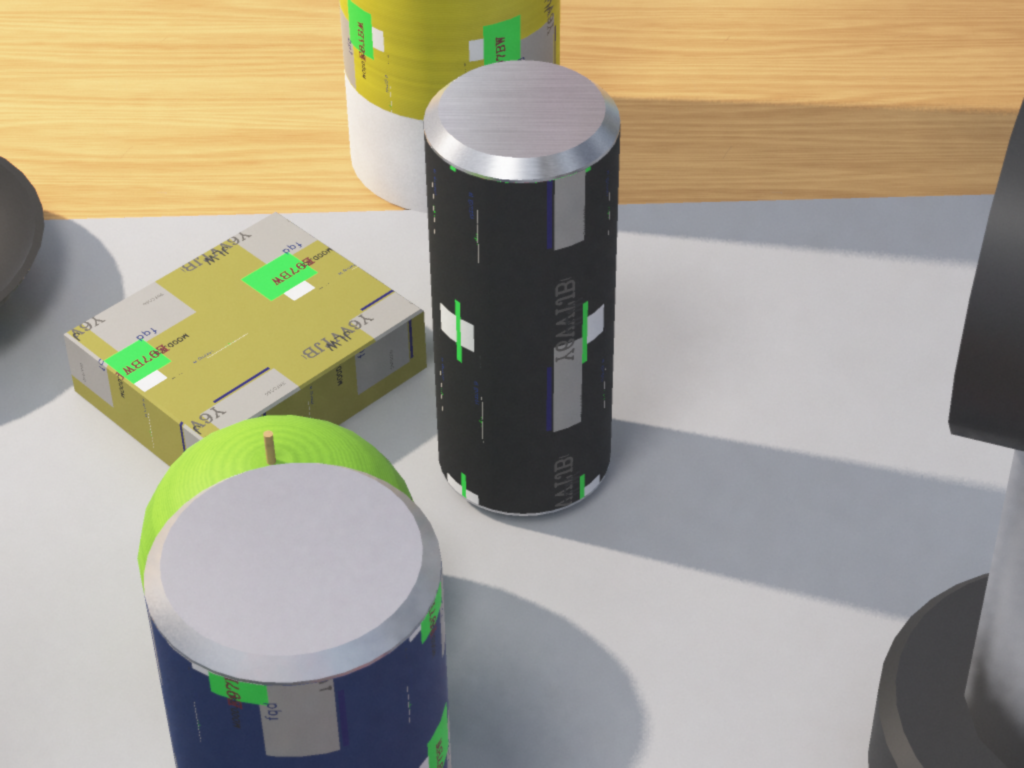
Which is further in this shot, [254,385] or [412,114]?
[412,114]

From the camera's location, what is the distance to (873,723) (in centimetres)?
57.7

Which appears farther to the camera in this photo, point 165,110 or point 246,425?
point 165,110

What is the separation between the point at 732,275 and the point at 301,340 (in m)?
0.155

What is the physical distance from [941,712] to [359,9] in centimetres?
31.2

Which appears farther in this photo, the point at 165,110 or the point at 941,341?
the point at 165,110

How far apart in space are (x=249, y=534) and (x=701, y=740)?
16.8 centimetres

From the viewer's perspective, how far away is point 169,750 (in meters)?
0.596

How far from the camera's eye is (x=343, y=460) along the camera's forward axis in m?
0.581

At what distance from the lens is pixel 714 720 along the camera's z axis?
60.1 cm

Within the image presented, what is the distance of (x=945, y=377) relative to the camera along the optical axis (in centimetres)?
70.3

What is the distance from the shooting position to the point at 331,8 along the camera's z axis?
2.845 ft

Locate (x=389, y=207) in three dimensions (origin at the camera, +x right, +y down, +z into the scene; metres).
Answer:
(-0.043, -0.062, 0.773)

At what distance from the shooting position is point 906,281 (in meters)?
0.739

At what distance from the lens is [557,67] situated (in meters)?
0.599

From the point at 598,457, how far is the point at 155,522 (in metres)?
0.142

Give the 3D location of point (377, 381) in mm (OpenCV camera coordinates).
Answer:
(-43, -1, 692)

